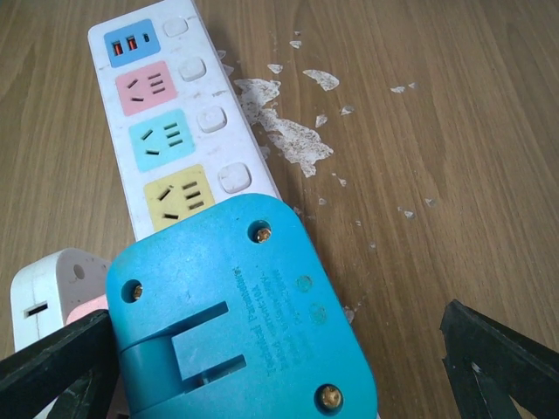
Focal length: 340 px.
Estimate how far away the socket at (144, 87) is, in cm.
20.8
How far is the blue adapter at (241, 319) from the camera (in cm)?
8.3
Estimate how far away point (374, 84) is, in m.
0.23
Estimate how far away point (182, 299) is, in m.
0.08
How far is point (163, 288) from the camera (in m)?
0.09
